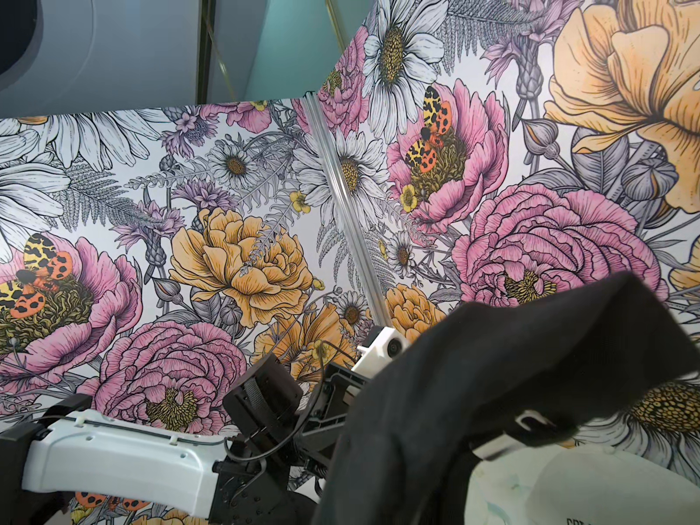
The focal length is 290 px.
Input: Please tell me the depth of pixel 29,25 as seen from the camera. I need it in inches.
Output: 59.1 inches
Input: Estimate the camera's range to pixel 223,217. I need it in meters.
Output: 0.738 meters
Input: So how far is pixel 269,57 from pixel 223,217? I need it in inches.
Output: 34.8 inches
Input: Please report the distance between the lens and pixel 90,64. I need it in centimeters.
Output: 170.2 centimeters
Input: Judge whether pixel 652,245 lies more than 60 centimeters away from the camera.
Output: no
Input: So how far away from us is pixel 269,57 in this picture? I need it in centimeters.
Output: 127.8 centimeters
